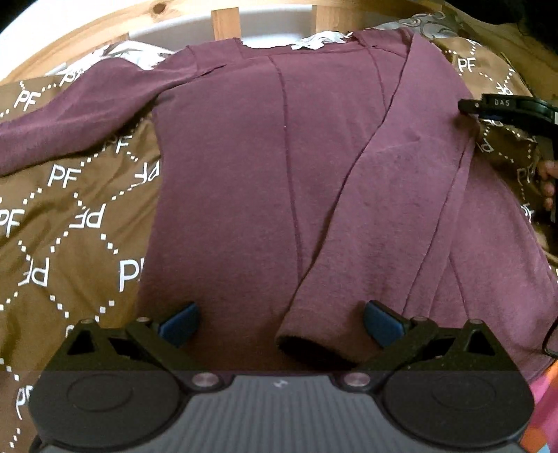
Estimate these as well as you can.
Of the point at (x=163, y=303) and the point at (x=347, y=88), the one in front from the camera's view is the point at (x=163, y=303).
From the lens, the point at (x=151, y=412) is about 4.2 cm away.
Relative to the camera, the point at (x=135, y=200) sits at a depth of 19.2 cm.
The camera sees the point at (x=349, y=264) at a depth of 15.9 cm.
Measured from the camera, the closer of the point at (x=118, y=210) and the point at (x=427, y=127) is the point at (x=118, y=210).
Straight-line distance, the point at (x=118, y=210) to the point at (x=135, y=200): 1.7 cm.
